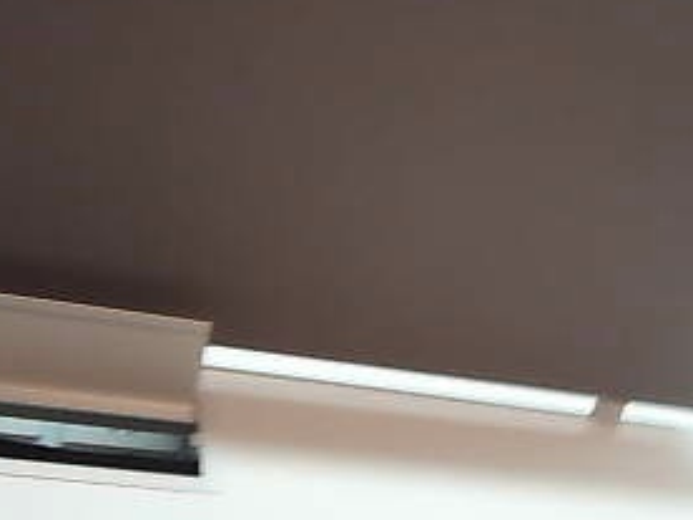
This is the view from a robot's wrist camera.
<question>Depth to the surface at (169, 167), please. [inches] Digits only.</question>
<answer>28.7</answer>
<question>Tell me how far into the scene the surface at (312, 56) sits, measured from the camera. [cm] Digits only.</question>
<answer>71.3</answer>
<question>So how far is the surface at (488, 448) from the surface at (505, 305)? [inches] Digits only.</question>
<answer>4.0</answer>
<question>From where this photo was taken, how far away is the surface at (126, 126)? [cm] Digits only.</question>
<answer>71.4</answer>
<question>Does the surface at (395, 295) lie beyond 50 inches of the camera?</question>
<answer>nope</answer>
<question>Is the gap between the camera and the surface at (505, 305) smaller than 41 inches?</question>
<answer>yep</answer>
